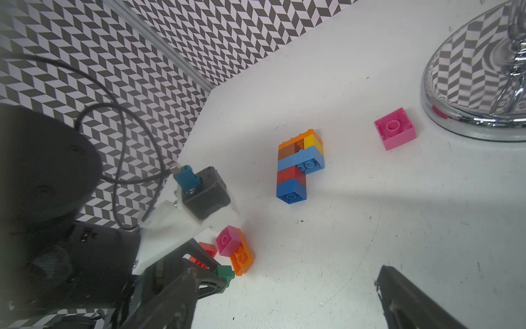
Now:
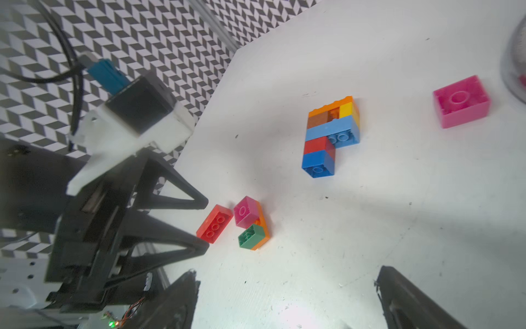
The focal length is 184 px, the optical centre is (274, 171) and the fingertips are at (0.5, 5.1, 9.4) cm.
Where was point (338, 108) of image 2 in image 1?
[303, 139]
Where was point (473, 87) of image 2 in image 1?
[402, 116]
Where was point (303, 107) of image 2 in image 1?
[275, 139]
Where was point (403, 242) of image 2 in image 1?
[369, 253]
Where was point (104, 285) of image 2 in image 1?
out of view
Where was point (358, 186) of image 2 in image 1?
[327, 207]
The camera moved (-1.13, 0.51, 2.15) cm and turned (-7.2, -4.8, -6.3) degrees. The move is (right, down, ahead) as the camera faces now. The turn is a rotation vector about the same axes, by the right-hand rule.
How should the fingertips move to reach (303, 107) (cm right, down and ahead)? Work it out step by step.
Match in image 1: (275, 139)
Lens distortion: small
Without the rotation = (275, 139) rotated by (7.2, 4.8, 6.3) degrees = (296, 116)
Disparity in y = 116 - 107 = 9 px, too small to triangulate
Depth ≈ 31.1 cm
Right of the camera ≈ 4.9 cm
Down from the camera ≈ -10.2 cm
Offset = (right, down, depth) - fingertips = (4.9, -10.2, 31.1) - (0.5, 5.1, 9.4) = (4.4, -15.3, 21.7) cm
Between the fingers? no
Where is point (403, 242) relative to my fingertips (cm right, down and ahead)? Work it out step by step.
Match in image 1: (369, 253)
Lens distortion: small
Without the rotation = (369, 253) rotated by (7.2, 4.8, 6.3) degrees = (375, 240)
Disparity in x = 375 - 403 = -28 px
Pixels from centre = 375 - 274 = 101 px
Depth = (focal length · move right - pixels from centre · move ahead) / disparity = (184 · (-1.13) - 101 · 2.15) / (-28) = (-207.92 - 217.15) / (-28) = -425.07 / (-28) = 15.2 cm
Right of the camera ≈ 10.6 cm
Down from the camera ≈ 5.4 cm
Offset = (right, down, depth) - fingertips = (10.6, 5.4, 15.2) - (0.5, 5.1, 9.4) = (10.1, 0.3, 5.8) cm
Between the fingers? no
